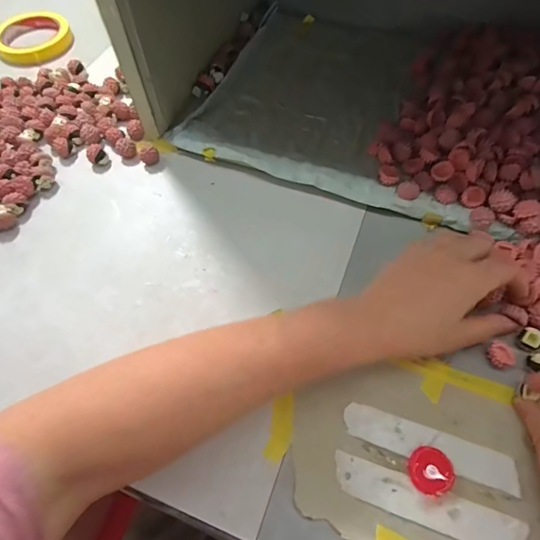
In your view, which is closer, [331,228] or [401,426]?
[401,426]

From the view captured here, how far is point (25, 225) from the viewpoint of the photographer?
0.38 m

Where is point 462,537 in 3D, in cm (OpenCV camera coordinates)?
(11.8, 16.4, 23.6)

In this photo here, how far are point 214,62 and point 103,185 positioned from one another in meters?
0.20

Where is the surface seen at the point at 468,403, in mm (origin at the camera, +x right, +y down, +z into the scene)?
(143, 96, 277)

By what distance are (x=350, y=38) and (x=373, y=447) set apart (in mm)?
478

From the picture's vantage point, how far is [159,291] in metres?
0.34

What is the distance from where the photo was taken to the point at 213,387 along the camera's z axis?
0.21 m

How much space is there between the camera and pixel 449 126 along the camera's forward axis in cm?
36.6

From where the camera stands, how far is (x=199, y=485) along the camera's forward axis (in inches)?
10.03

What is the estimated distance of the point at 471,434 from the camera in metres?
0.27

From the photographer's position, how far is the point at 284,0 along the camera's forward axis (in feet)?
1.71

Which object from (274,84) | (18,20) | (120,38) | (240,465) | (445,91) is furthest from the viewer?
(18,20)

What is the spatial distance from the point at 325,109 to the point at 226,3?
0.612ft

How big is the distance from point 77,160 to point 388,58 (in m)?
0.38

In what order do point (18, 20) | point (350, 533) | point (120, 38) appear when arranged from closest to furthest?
point (350, 533), point (120, 38), point (18, 20)

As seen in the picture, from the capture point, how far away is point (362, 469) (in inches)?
10.12

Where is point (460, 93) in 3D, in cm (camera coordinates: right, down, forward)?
(19.9, -18.5, 40.3)

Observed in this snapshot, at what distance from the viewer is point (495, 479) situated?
0.25 meters

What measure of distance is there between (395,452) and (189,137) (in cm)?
34.2

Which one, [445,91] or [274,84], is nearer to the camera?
[445,91]

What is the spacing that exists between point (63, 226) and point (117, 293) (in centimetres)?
10.1

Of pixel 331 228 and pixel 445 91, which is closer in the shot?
pixel 331 228
